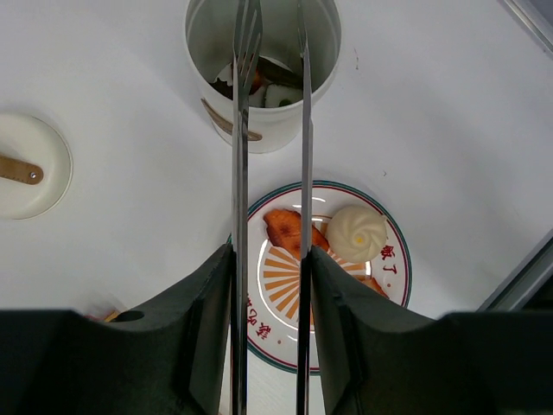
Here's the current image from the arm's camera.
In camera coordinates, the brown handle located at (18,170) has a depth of 31.2cm.
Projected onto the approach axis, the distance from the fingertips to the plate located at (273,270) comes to 10.2cm.
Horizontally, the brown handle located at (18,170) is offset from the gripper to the left.
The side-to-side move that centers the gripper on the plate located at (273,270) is 0.3cm to the left.
